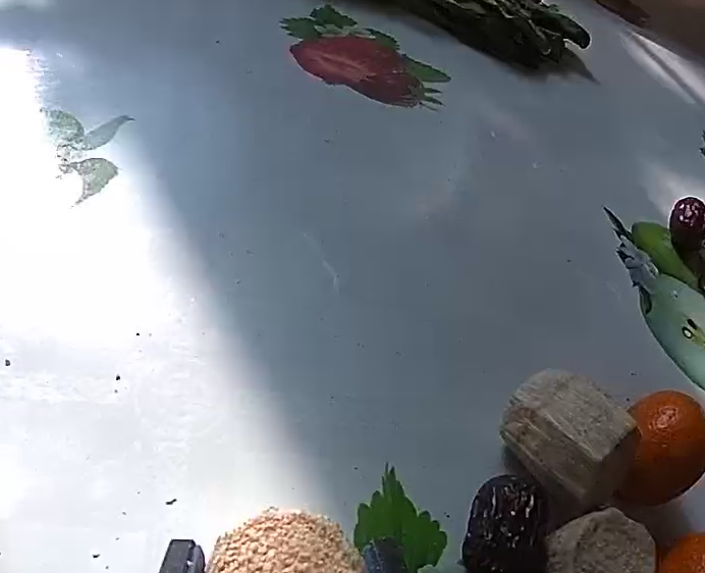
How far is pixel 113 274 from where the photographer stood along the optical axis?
0.526 ft

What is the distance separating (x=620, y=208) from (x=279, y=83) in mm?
155

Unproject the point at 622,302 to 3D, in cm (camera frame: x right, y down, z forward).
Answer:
(10.1, 0.3, 21.9)

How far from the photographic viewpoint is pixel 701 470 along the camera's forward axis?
150mm

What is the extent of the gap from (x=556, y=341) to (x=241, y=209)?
0.107 metres

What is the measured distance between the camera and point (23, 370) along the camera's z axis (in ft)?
0.444

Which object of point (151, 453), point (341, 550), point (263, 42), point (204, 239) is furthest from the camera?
point (263, 42)

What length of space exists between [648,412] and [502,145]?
0.464ft

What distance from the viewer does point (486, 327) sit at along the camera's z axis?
187 mm

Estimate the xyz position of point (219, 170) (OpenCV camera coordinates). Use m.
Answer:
(-0.042, -0.038, 0.198)

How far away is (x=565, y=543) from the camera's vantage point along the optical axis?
128 millimetres

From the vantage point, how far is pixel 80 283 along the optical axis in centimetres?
15.5

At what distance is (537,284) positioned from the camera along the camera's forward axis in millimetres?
208

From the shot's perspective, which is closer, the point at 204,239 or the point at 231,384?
the point at 231,384

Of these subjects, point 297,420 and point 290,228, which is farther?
point 290,228

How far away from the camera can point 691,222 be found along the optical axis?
251mm

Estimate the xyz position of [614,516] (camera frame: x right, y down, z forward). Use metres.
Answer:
(0.063, 0.051, 0.132)

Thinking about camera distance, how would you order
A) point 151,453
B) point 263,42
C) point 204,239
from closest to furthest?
point 151,453
point 204,239
point 263,42

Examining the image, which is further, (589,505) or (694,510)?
(694,510)

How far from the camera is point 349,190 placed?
0.686ft

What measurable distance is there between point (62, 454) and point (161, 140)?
11.5 cm

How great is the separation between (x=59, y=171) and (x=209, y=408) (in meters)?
0.095

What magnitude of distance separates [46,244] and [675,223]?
0.823 ft
